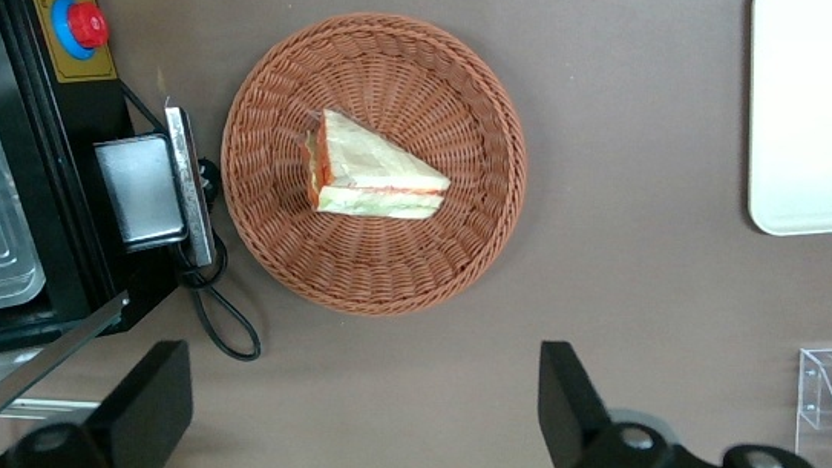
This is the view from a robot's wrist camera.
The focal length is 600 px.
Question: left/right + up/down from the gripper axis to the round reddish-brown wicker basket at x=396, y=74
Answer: Move 0.4cm to the left and 6.5cm up.

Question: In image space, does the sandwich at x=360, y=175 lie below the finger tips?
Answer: No.

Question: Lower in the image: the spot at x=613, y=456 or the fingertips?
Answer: The spot at x=613, y=456 is lower in the image.

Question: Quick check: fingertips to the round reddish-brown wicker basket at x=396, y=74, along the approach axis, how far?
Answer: Still 44.0cm.

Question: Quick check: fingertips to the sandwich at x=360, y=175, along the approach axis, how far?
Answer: Still 34.3cm.

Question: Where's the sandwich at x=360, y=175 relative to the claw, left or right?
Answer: Left, as far as I can tell.

